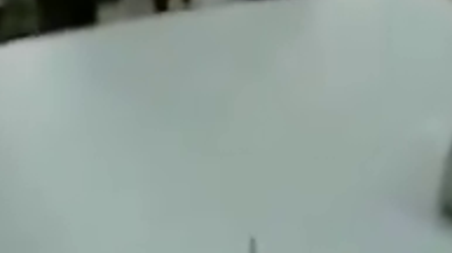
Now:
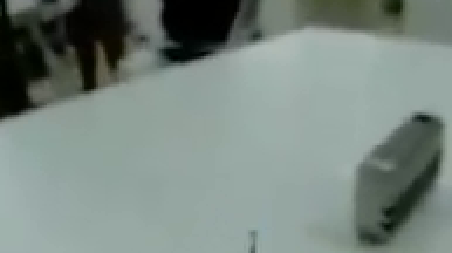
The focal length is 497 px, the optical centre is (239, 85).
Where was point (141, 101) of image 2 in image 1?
[214, 33]
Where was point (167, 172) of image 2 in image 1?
[238, 107]
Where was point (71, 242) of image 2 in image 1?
[122, 169]
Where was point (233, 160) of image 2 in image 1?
[310, 105]
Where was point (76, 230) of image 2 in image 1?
[129, 157]
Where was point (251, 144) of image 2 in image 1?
[332, 90]
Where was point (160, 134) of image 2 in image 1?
[234, 67]
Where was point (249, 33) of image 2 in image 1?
out of view
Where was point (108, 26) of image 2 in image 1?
out of view
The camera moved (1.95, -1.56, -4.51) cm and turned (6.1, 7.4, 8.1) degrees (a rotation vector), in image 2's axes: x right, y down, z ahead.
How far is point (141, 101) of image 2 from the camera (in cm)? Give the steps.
In image 1: (214, 33)
Lens distortion: small
Corrected for the turn = (214, 33) rotated by (-6.1, -7.4, -8.1) degrees = (146, 94)
Parallax in y = 94 - 101 = -7 px, too small to triangulate
Depth by eye ≈ 72.0 cm
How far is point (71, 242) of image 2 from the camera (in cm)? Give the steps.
In image 1: (122, 169)
Lens distortion: too large to triangulate
Depth by eye ≈ 38.1 cm
